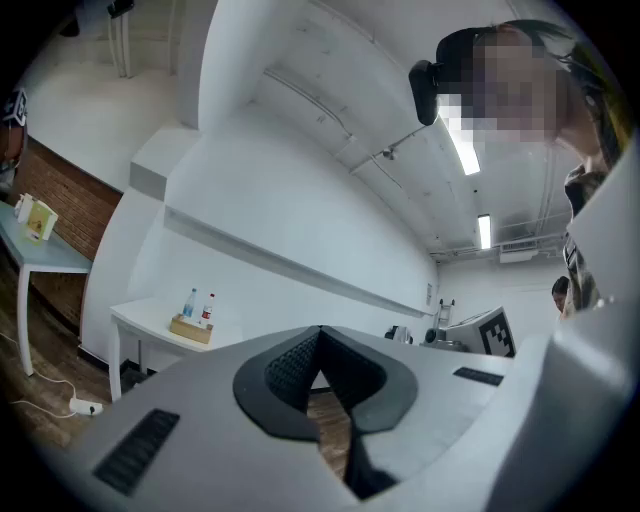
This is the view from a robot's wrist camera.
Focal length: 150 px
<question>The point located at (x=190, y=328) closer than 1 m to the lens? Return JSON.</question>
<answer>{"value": true}</answer>
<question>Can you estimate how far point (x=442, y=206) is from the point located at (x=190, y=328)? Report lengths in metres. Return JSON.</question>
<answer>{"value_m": 3.70}</answer>
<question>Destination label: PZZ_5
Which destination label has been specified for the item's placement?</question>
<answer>The specified destination label is PZZ_5.</answer>
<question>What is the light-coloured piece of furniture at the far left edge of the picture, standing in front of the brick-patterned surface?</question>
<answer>It is a table with a pale top and white legs.</answer>
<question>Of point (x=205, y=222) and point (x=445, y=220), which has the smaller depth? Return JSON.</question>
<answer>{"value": "point (x=205, y=222)"}</answer>
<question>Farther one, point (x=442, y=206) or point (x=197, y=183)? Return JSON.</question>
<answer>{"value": "point (x=442, y=206)"}</answer>
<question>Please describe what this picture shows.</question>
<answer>The picture shows a wide-angle view from a gripper in a white-walled room, with tables holding small items on the left and a person leaning in at the upper right.</answer>
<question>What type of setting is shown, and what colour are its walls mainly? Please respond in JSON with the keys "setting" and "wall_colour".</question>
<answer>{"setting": "indoor room", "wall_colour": "white"}</answer>
